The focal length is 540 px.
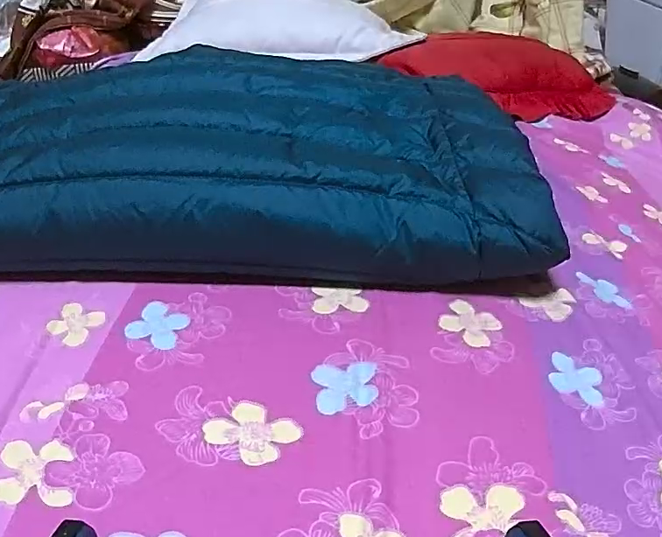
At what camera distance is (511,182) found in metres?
0.35

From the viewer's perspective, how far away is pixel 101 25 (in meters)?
0.89

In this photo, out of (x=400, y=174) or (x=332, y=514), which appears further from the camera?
(x=400, y=174)

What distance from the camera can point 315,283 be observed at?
1.140 feet

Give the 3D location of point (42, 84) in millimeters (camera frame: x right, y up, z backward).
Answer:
(-270, 193, -451)

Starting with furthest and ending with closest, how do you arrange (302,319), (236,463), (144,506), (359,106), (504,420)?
(359,106)
(302,319)
(504,420)
(236,463)
(144,506)

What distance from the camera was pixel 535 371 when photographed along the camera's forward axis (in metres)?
0.30

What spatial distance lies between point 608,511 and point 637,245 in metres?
0.30

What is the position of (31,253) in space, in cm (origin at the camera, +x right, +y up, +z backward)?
(-19.4, 1.8, -31.7)

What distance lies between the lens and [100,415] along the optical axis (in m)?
0.25

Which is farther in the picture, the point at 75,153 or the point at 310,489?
the point at 75,153

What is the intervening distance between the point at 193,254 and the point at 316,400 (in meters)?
0.12

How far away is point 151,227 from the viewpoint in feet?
1.03

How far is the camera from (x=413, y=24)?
1081mm

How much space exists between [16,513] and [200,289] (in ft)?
0.59

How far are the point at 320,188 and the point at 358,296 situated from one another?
7.2 centimetres

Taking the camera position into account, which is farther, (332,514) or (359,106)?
(359,106)

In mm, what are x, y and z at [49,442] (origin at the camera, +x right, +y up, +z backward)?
(-139, -81, -230)

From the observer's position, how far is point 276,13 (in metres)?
0.79

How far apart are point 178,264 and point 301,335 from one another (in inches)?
3.60

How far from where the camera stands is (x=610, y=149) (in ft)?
2.14

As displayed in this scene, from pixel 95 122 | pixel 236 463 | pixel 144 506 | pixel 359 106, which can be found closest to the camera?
pixel 144 506

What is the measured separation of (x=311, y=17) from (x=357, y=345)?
2.140ft
